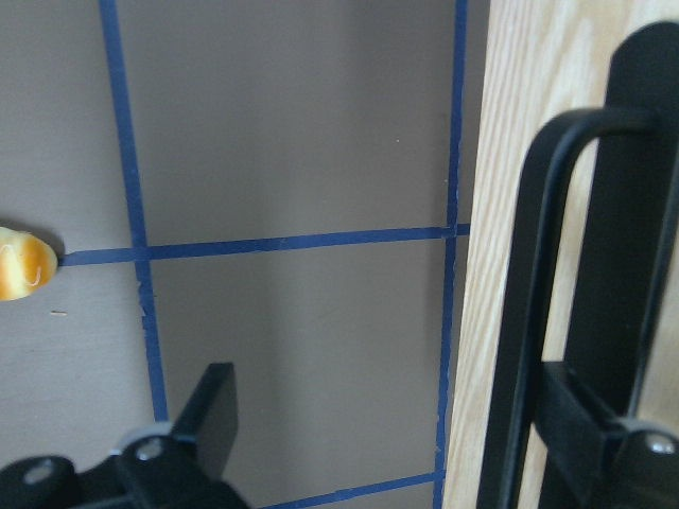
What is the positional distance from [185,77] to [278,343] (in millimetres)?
185

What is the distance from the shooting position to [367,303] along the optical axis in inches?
14.41

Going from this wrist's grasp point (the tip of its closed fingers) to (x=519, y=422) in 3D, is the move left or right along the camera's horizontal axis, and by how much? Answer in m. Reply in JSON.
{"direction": "right", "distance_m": 0.035}

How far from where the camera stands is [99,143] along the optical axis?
0.291 meters

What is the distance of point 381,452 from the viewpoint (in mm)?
405

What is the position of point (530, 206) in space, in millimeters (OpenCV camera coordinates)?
(45, -11, 122)

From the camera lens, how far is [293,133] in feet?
1.048

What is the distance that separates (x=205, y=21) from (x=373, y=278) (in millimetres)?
198

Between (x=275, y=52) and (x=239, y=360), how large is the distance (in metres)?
0.207

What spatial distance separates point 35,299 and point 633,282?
12.62 inches

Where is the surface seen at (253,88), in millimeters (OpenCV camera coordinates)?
(-59, -101, 306)

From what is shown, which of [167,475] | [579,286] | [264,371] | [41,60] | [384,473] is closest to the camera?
[167,475]

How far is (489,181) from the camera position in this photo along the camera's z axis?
20.1 centimetres

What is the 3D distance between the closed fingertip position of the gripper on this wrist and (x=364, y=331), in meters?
0.213

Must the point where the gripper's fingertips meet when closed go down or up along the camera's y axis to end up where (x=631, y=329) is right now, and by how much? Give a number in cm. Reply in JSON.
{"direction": "up", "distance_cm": 2.0}

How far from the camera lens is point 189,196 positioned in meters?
0.313

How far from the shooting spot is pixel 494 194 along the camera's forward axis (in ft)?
0.650

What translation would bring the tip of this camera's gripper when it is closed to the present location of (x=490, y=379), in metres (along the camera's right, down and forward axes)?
(0.050, 0.016, 0.054)

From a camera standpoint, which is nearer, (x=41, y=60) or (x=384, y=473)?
(x=41, y=60)

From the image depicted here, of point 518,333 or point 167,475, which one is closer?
point 167,475

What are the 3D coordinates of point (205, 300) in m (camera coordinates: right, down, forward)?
(-0.096, 0.032, 0.333)

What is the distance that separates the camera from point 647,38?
11.7cm

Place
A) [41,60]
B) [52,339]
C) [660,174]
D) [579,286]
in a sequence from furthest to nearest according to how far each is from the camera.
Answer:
[52,339] → [41,60] → [579,286] → [660,174]

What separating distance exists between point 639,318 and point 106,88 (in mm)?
288

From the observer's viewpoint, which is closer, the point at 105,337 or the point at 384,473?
the point at 105,337

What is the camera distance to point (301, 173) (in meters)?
0.328

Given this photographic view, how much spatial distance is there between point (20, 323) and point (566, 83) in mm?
325
